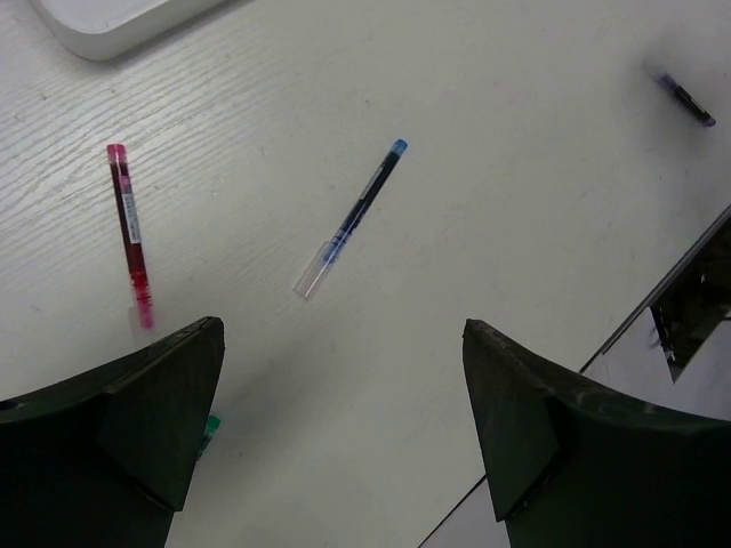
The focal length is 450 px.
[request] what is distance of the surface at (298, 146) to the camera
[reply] around 0.315 m
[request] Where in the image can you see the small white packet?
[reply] There isn't a small white packet in this view.
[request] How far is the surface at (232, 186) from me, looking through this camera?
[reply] around 0.298 m
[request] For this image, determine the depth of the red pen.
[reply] around 0.267 m
